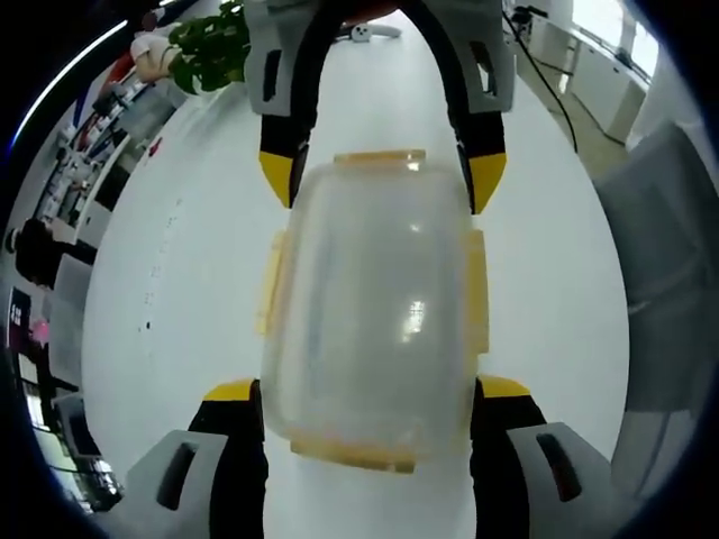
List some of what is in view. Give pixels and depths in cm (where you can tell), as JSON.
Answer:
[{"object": "green plant", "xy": [208, 45]}, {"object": "clear plastic food container", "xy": [371, 303]}, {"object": "white table", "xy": [202, 292], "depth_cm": 22.6}]

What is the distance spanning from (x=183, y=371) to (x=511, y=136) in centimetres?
48.4

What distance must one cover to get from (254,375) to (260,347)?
1.08 inches

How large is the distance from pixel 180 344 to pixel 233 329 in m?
0.096

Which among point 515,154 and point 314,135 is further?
point 314,135

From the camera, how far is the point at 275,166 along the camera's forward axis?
0.116 metres

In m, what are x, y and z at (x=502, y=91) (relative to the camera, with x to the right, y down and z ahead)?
(0.059, -0.077, 0.068)

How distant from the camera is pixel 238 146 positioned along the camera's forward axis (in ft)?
1.018

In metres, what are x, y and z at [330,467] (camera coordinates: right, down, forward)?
(-0.028, 0.161, 0.145)

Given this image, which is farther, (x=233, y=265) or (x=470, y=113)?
(x=233, y=265)

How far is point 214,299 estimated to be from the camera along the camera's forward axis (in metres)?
0.219

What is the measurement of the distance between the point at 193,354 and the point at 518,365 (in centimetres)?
31.5

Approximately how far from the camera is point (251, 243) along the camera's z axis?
232 millimetres

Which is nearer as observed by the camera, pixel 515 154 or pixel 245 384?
pixel 245 384

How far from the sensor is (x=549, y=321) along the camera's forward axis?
0.498 feet

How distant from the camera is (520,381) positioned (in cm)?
14.3

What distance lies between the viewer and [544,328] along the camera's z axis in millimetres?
151

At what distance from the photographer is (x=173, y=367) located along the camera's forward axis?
7.96 inches
